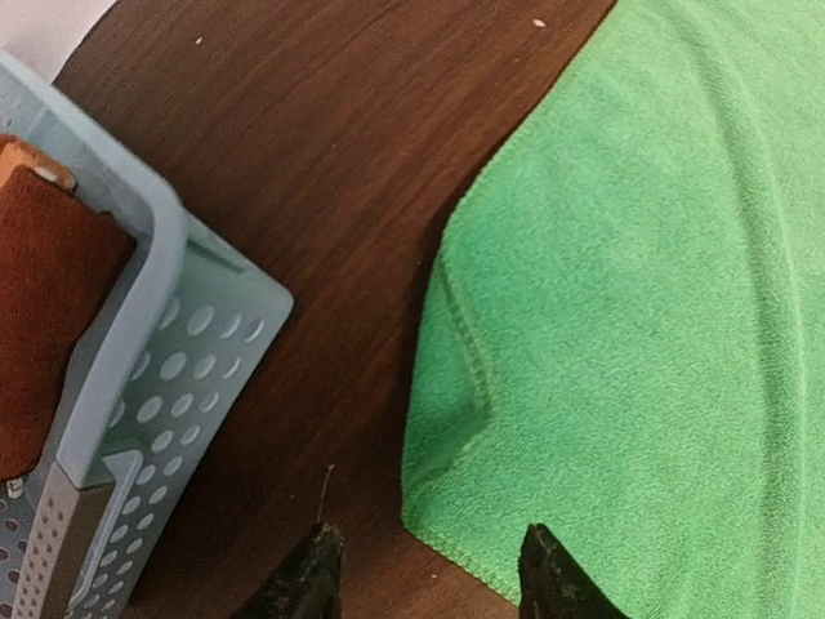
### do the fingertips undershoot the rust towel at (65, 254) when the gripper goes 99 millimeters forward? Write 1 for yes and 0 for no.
0

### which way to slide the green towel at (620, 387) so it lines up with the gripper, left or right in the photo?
left

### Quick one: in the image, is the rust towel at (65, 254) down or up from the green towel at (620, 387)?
up

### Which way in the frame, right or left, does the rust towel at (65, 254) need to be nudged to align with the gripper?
right

